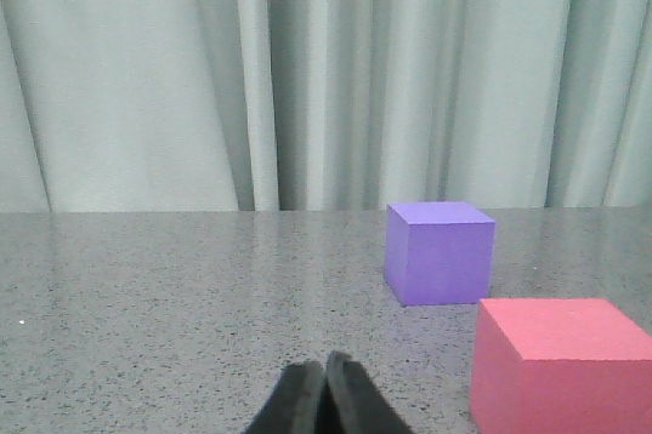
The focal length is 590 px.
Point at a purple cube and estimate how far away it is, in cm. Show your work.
Location: (437, 241)
Endpoints: (386, 253), (491, 253)
Size in the image = 491 - 386 = 105 px
True size ≈ 7.7 cm
Distance from the camera = focal length · true size / size in the image = 590 · 7.7 / 105 = 43.3 cm
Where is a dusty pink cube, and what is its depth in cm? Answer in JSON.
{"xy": [572, 382], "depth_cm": 22.6}
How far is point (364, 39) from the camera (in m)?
0.639
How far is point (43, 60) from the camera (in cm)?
59.0
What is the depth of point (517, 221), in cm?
62.5
